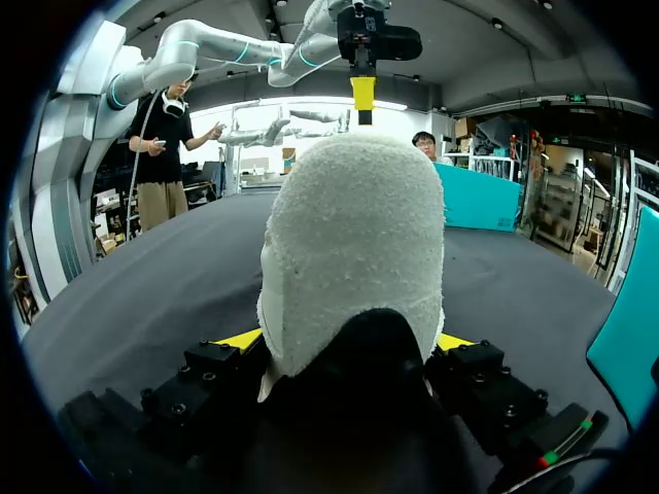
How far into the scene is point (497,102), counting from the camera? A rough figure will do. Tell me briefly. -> Point (497,102) lies at roughly 259 centimetres from the camera.
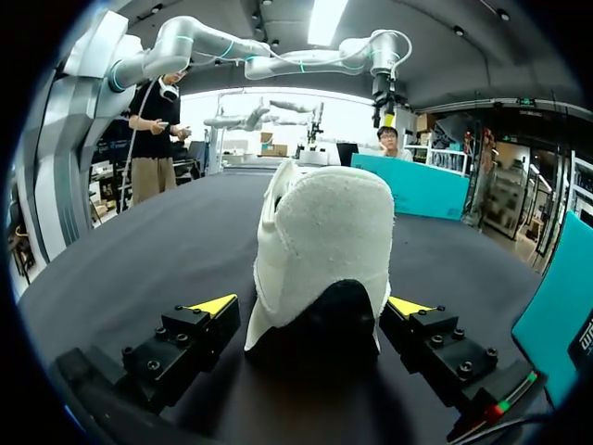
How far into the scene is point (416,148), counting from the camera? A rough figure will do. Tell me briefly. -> Point (416,148) lies at roughly 396 centimetres from the camera.
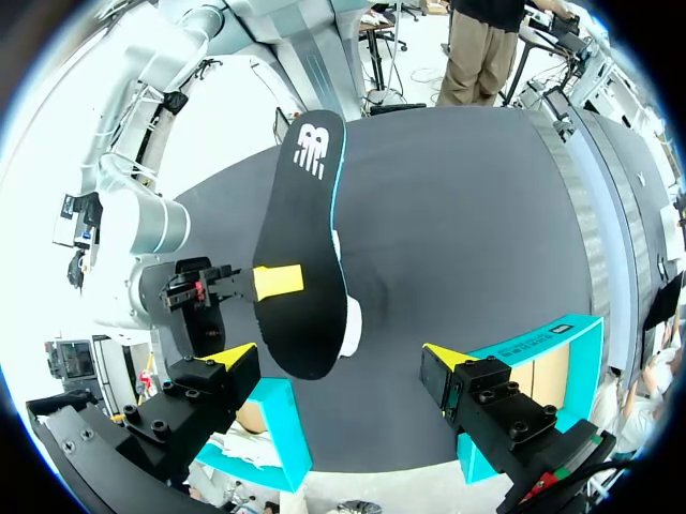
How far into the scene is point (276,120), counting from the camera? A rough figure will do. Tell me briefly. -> Point (276,120) lies at roughly 104 centimetres from the camera.
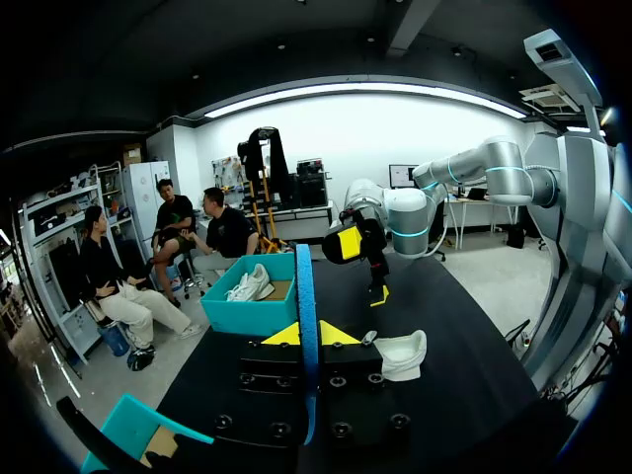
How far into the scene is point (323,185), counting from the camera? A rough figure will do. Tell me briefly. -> Point (323,185) lies at roughly 279 centimetres from the camera.
